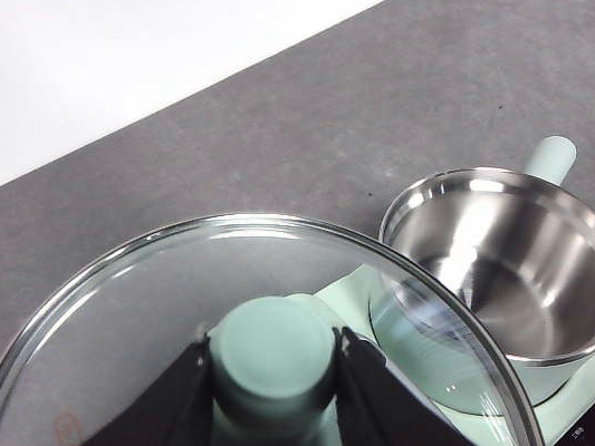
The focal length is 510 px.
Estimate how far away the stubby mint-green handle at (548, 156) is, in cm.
40.8
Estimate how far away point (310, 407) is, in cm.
10.5
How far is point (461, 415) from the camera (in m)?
0.161
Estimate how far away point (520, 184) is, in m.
0.370
